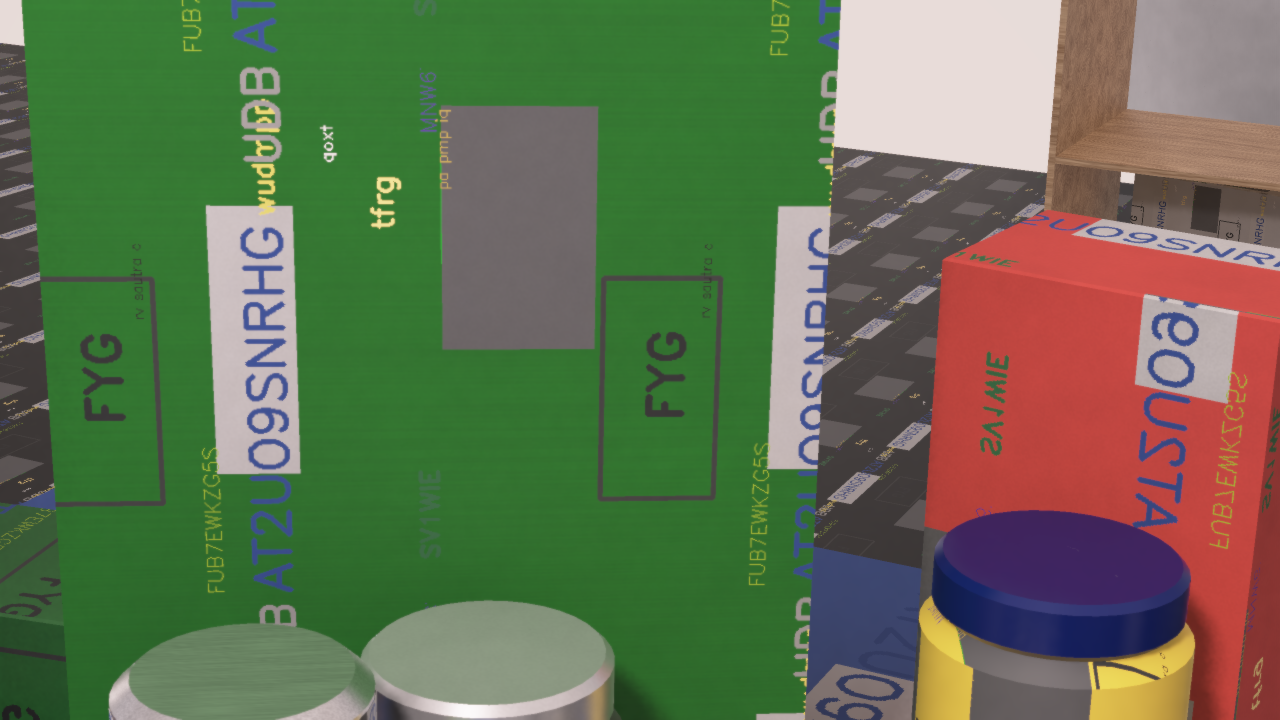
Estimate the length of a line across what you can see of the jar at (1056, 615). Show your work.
Physical size ~ 6.6 cm
Endpoints: (919, 615), (1186, 615)
Apparent size = 1186 - 919 = 267 px
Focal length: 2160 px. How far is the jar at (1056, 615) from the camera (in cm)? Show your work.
Depth = focal length * physical size / apparent size = 2160 * 6.6 / 267 = 53.4 cm
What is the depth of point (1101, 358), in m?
0.59
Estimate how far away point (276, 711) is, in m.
0.42
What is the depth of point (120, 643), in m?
0.52
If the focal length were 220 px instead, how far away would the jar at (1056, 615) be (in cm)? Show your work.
Depth = focal length * physical size / apparent size = 220 * 6.6 / 267 = 5.4 cm
